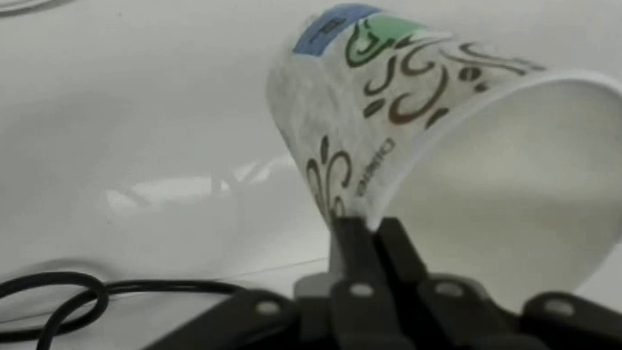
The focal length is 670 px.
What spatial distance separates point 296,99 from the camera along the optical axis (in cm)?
22.7

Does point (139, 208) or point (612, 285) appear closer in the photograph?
point (139, 208)

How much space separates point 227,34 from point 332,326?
0.288m

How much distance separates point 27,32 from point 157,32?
0.231 feet

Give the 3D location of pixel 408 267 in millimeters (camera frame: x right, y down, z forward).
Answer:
(20, 20, 143)

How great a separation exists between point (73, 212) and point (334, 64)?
0.974ft

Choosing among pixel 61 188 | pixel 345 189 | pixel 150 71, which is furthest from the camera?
pixel 61 188

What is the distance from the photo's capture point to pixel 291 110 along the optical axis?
229mm

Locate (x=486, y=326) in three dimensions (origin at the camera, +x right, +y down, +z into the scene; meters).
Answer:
(0.030, 0.026, 0.117)

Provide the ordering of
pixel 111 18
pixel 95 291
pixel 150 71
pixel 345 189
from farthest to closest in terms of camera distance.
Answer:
pixel 95 291, pixel 150 71, pixel 111 18, pixel 345 189

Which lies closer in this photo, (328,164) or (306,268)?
(328,164)

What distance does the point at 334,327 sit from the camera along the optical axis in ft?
0.371

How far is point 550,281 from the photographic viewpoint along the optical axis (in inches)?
8.60

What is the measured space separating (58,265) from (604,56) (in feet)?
1.297

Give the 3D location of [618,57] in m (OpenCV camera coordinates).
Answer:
(0.190, -0.073, 0.439)

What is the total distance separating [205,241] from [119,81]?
15.0 cm

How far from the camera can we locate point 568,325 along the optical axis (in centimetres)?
11.9

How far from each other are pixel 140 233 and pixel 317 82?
0.961 feet

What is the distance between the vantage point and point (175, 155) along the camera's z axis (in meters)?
0.428

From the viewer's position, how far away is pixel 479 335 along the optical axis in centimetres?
11.2

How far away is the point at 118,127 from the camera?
0.406 meters

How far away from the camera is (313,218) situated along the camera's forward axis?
0.488m

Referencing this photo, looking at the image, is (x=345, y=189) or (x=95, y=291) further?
(x=95, y=291)
